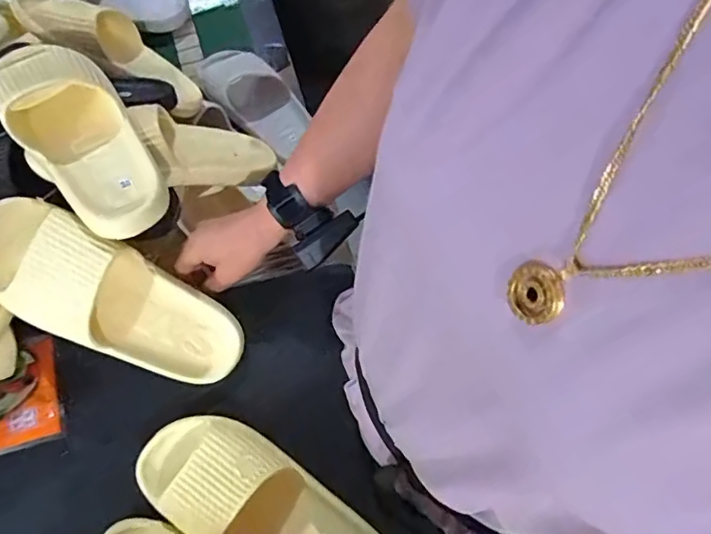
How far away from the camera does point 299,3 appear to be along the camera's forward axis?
1.296 meters

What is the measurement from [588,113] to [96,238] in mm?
424

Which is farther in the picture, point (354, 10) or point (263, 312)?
point (354, 10)

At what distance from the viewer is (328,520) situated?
1.578 ft

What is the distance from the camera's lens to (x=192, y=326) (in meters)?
0.547

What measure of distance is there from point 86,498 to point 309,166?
384mm

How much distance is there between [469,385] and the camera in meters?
0.266

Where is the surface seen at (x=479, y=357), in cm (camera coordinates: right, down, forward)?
(5.7, 4.2, 25.4)

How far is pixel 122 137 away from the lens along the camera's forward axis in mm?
505

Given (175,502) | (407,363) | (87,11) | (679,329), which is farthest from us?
(87,11)

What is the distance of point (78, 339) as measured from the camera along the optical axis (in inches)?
19.48

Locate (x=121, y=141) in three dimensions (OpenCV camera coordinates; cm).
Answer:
(-22.5, -12.0, 50.3)

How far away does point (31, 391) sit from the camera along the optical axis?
53.5 cm

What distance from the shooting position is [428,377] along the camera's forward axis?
0.305 meters

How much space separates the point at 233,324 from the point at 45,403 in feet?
0.669

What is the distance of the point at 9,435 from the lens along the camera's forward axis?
1.638ft

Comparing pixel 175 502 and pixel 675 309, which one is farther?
pixel 175 502

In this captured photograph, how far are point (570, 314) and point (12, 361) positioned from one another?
557 millimetres

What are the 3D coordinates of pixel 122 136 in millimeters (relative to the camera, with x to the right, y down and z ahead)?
(-224, -125, 504)

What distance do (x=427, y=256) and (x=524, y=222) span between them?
60 millimetres

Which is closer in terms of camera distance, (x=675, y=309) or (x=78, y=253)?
(x=675, y=309)

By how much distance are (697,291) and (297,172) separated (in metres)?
0.385

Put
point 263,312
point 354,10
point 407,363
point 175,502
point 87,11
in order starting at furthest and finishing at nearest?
point 354,10
point 87,11
point 263,312
point 175,502
point 407,363
